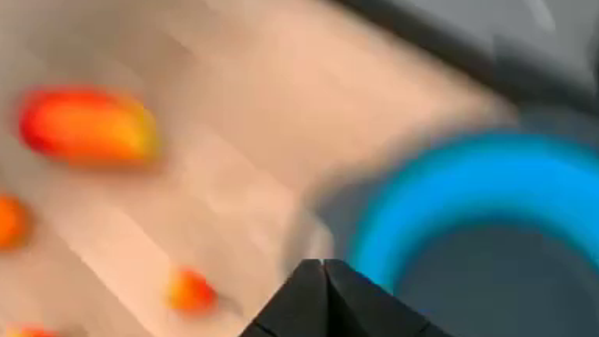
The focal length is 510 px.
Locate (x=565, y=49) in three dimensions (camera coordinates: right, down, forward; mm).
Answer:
(216, -97, 425)

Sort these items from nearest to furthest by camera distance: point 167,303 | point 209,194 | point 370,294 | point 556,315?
point 370,294 → point 556,315 → point 167,303 → point 209,194

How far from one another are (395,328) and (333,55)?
0.379m

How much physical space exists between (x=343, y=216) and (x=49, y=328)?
0.745 ft

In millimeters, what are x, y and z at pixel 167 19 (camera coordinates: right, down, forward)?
(-123, -139, 469)

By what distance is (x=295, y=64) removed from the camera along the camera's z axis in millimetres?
431

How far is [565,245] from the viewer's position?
336 millimetres

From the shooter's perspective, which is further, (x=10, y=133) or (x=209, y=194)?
(x=10, y=133)

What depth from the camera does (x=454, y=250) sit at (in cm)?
33.7

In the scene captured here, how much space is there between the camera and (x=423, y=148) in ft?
1.258

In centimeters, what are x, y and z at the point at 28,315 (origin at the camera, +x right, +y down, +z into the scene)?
(-19.8, 10.7, 35.0)

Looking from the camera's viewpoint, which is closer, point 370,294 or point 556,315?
point 370,294

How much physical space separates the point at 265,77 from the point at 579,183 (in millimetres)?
245

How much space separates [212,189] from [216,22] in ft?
0.552

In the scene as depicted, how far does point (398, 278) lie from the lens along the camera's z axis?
0.325 metres

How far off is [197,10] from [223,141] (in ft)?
0.482

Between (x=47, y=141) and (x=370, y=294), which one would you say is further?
(x=47, y=141)

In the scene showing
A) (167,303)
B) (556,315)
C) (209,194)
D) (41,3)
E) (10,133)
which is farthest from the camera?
(41,3)

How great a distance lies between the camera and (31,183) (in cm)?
40.2

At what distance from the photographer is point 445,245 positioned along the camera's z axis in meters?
0.335

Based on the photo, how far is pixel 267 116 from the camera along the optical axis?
0.410 metres

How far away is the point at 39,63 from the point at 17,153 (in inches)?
3.79

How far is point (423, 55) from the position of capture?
16.66 inches
